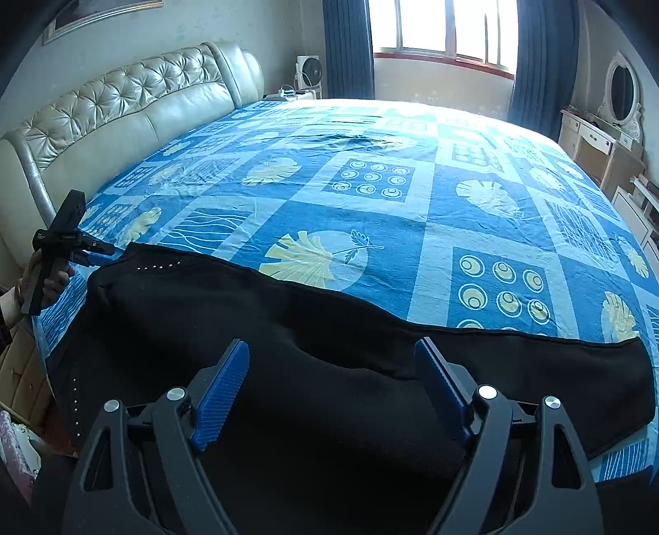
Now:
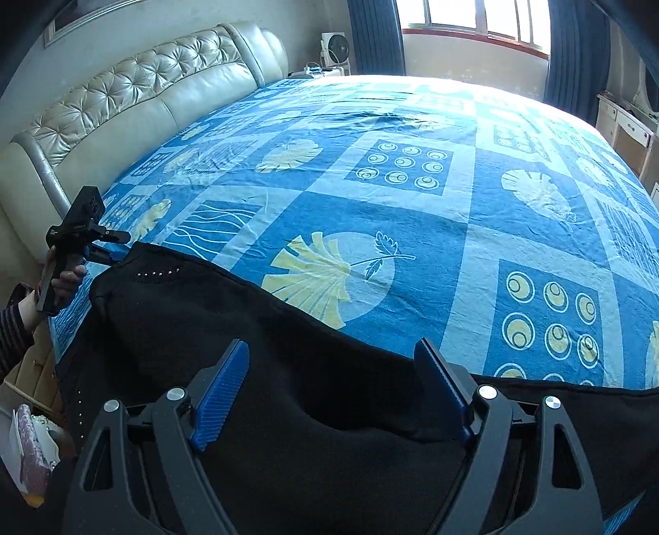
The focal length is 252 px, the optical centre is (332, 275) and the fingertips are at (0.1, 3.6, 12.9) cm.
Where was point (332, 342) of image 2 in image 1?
[323, 304]
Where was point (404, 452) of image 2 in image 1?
[389, 390]
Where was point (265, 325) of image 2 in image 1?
[265, 298]
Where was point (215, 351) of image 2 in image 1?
[218, 327]
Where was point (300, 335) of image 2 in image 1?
[296, 302]
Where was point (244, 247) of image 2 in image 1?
[240, 244]
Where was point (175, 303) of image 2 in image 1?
[177, 289]
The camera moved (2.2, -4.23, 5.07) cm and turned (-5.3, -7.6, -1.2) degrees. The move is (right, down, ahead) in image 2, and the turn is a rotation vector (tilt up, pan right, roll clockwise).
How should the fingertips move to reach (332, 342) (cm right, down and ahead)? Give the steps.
In image 1: (323, 304)
Lens distortion: small
With the camera's turn undone = (323, 304) rotated by (5.3, 7.6, 1.2) degrees = (356, 281)
Shift in y = 281 - 342 = -61 px
Pixels from centre = 281 - 275 = 6 px
Depth = (focal length * move down - pixels from centre * move ahead) / shift = (252 * (-4.23) - 6 * 5.07) / (-61) = (-1065.96 - 30.42) / (-61) = -1096.38 / (-61) = 18.0 cm
Right of the camera = (x - centre x) * depth / focal length = (332 - 332) * 18.0 / 252 = 0.0 cm
Down from the camera = (y - centre y) * depth / focal length = (342 - 275) * 18.0 / 252 = 4.8 cm
From the fingertips = (right, down, depth) - fingertips = (0.0, 4.8, 18.0) - (0.1, 3.6, 12.9) = (-0.1, 1.2, 5.1) cm
Would the fingertips close on that exact spot? no
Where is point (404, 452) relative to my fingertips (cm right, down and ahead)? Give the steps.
In image 1: (389, 390)
Lens distortion: too large to triangulate
Depth by eye ~ 12.6 cm
Right of the camera ~ 4.5 cm
Down from the camera ~ 11.2 cm
From the fingertips = (right, down, depth) - fingertips = (4.5, 11.2, 12.6) - (0.1, 3.6, 12.9) = (4.4, 7.6, -0.3) cm
Would the fingertips close on that exact spot? no
